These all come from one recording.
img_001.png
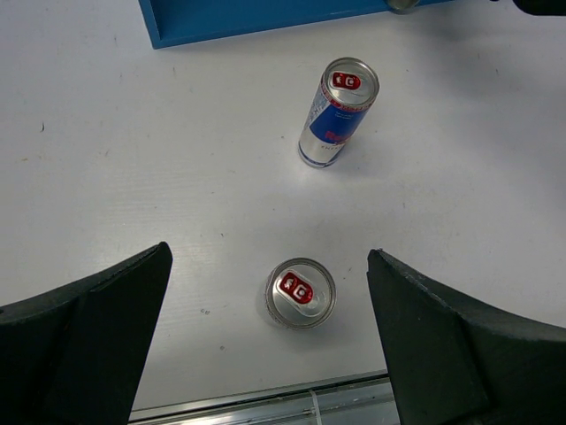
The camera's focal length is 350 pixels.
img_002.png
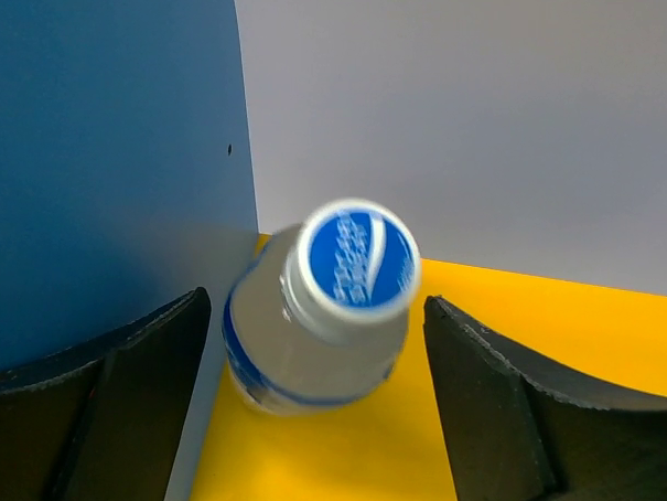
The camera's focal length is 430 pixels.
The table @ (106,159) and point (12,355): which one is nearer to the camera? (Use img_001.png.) point (12,355)
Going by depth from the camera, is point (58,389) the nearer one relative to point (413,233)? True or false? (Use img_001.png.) true
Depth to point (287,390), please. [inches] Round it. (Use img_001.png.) 14
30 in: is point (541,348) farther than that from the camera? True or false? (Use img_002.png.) false
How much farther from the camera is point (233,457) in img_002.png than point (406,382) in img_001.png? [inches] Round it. 6
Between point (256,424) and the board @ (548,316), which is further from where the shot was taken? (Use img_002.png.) board @ (548,316)
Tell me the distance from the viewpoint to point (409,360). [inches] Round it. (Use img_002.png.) 12
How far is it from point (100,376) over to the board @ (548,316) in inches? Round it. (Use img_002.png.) 13
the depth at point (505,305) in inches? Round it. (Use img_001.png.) 16
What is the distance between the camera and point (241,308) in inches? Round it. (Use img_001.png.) 14
